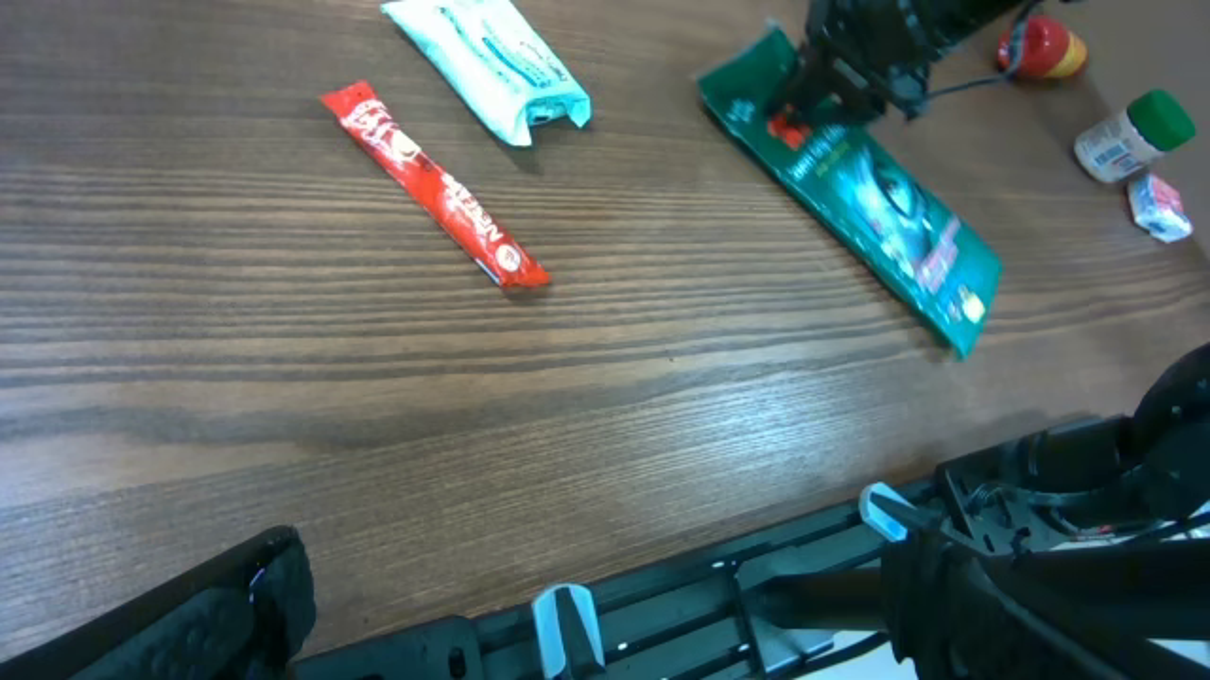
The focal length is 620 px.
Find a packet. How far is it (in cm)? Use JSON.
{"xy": [927, 254], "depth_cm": 48.6}
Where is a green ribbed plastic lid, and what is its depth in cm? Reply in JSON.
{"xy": [1161, 121], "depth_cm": 62.4}
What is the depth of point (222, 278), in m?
0.285
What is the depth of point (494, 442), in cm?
30.5
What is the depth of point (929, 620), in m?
0.087
